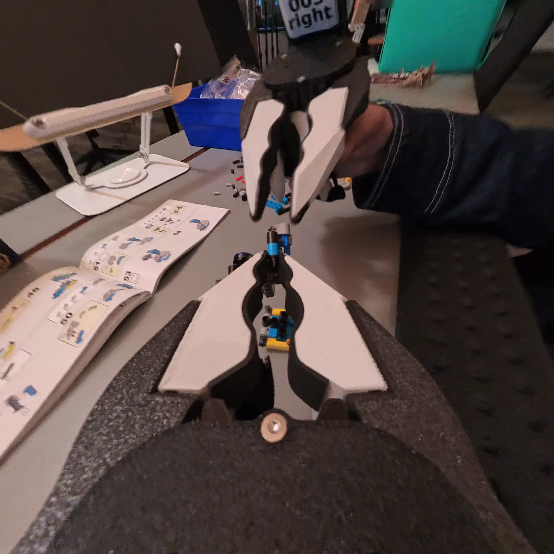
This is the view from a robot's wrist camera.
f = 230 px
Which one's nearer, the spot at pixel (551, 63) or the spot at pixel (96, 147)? The spot at pixel (96, 147) is the nearer one.
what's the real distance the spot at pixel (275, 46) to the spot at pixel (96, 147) About 307 cm apart.
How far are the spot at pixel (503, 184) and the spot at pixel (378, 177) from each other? Around 12 cm.
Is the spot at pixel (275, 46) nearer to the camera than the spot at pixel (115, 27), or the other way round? Looks like the spot at pixel (115, 27).
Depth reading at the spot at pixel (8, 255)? 31 cm.
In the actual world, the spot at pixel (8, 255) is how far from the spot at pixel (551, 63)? Approximately 644 cm.
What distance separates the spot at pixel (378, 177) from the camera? The camera is 26 cm from the spot at pixel (378, 177).
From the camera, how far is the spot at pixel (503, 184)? I'd estimate 24 cm.
